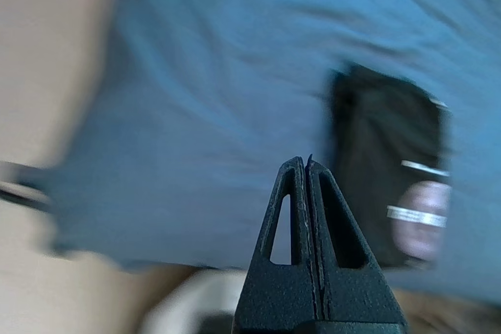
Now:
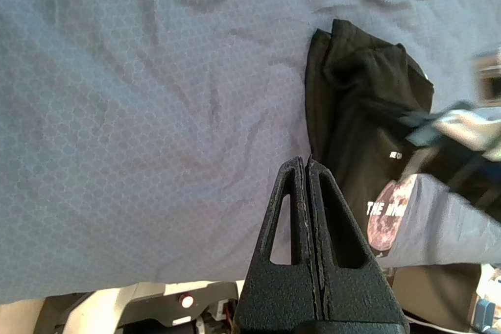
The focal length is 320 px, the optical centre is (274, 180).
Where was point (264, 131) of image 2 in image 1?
[300, 142]
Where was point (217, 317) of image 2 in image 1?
out of view
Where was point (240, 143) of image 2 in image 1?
[282, 149]
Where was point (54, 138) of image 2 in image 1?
[167, 138]
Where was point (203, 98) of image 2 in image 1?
[256, 118]
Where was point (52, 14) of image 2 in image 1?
[172, 70]
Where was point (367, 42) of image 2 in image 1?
[379, 79]
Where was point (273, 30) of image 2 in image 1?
[304, 75]
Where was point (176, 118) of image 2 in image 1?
[238, 130]
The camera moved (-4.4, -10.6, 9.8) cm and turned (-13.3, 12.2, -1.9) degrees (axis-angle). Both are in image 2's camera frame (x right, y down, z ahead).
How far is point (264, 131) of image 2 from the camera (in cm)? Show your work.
Match in image 1: (300, 142)
Lens distortion: small
Corrected for the turn = (300, 142) rotated by (13.3, -12.2, 1.9) degrees = (233, 62)
Shift in y = 62 - 131 = -69 px
Pixels from centre = 62 - 180 = -118 px
Depth = (focal length · move down - pixels from centre · move ahead) / shift = (320 · (-10.6) - (-118) · 9.8) / (-69) = (-3392 - (-1156.4)) / (-69) = -2235.6 / (-69) = 32.4 cm
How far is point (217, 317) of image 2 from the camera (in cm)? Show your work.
Match in image 1: out of view, so can't triangulate
Estimated depth ≈ 83.4 cm
